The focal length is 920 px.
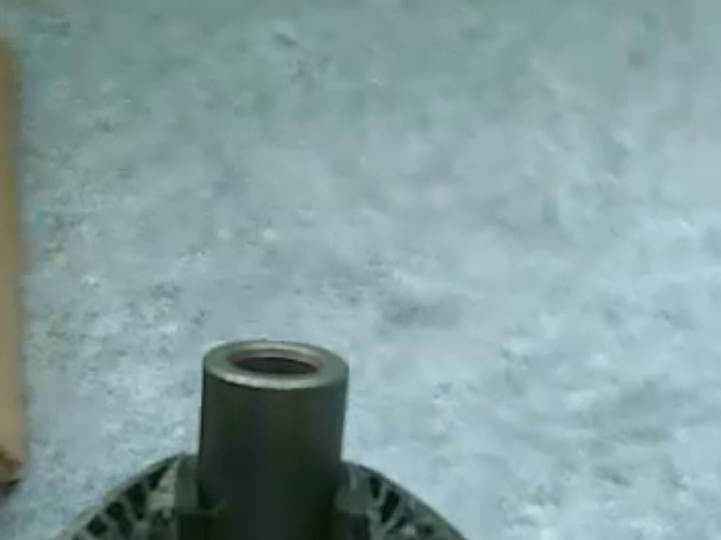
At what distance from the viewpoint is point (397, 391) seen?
207 mm

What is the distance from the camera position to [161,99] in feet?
0.876

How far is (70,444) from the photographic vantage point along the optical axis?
0.213m

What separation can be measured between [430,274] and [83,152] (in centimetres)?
10.9

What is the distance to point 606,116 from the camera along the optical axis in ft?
0.780

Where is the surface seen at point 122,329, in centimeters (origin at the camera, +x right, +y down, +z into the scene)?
(-5.9, 1.5, 22.8)

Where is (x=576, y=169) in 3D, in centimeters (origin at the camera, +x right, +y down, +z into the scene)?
(5.3, -2.5, 23.1)

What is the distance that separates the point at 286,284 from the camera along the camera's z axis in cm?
22.7

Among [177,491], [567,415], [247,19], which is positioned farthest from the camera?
[247,19]

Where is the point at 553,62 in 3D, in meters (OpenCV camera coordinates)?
(0.051, -0.055, 0.249)

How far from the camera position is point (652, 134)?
0.233 m

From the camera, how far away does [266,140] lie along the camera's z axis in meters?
0.252

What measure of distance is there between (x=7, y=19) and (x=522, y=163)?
6.87 inches

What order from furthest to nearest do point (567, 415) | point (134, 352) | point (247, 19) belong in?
point (247, 19)
point (134, 352)
point (567, 415)

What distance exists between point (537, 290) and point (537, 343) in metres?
0.014

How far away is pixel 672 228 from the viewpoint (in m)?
0.218

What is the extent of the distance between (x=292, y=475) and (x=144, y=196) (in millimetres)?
152

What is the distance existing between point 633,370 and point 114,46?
0.180 m

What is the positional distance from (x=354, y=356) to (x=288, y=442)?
10.2 centimetres

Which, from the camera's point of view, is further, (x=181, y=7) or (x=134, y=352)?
(x=181, y=7)

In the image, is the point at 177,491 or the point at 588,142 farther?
the point at 588,142

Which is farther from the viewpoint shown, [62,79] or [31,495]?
[62,79]

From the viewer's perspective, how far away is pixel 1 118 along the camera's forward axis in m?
0.261
